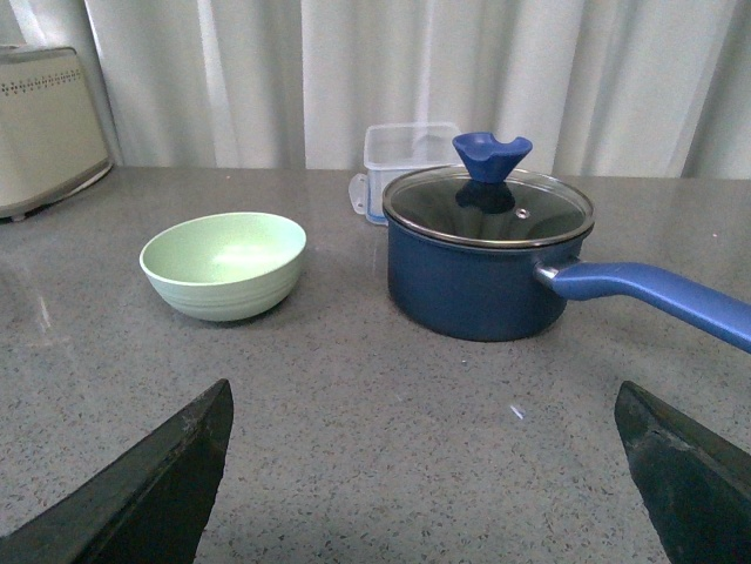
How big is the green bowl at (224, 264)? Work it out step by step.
Real size ≈ 12.2 cm
Edge pixels: (141, 266), (300, 266)
Size in the image = 300 − 141 = 159 px
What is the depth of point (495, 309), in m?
0.340
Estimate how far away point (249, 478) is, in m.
0.257
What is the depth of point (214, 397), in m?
0.090
